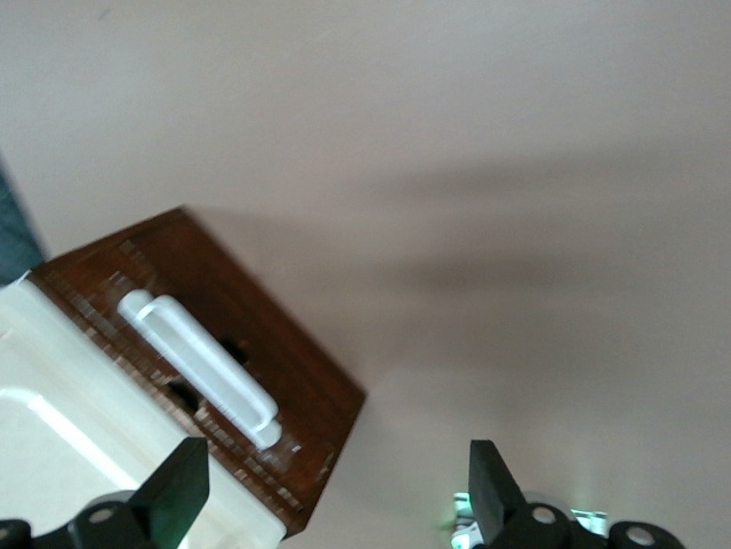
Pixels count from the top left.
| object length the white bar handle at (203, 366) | 20.8 cm |
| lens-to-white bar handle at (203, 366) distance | 43.8 cm |
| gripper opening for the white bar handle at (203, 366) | 4.5 cm |
